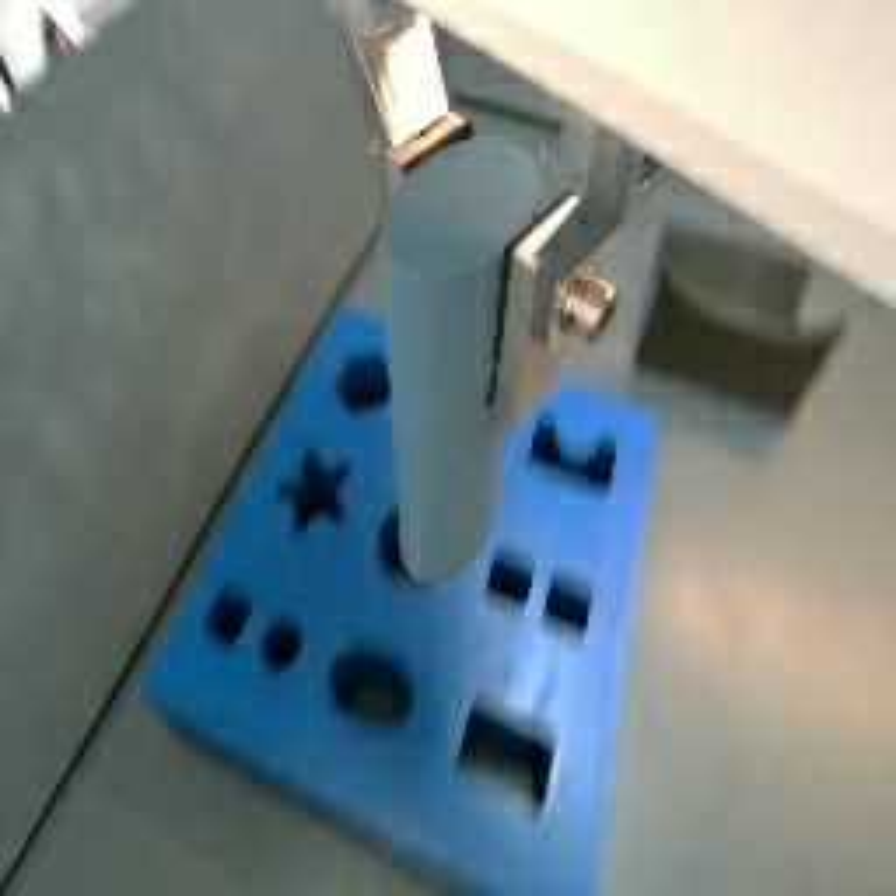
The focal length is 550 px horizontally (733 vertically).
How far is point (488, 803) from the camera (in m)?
0.250
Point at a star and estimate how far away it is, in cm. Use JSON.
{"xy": [313, 491], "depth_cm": 34.8}
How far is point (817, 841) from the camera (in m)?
0.285
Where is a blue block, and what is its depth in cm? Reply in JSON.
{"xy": [467, 722], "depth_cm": 27.3}
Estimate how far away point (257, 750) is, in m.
0.261
